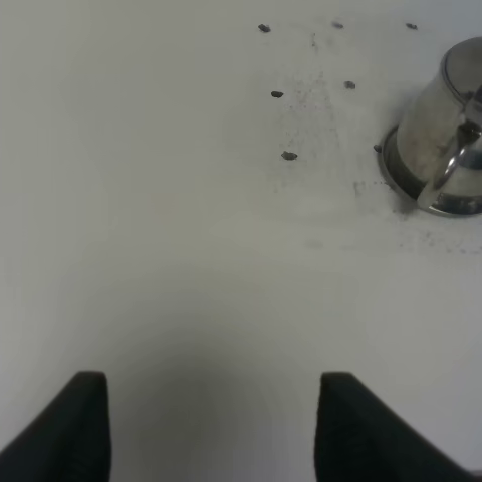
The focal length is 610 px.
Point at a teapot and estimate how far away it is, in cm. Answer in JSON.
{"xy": [450, 151], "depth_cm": 37.9}
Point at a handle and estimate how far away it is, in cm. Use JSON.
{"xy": [481, 109], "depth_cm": 35.8}
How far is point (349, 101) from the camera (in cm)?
48.0
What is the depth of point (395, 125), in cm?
47.0
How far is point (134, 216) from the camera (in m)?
0.404
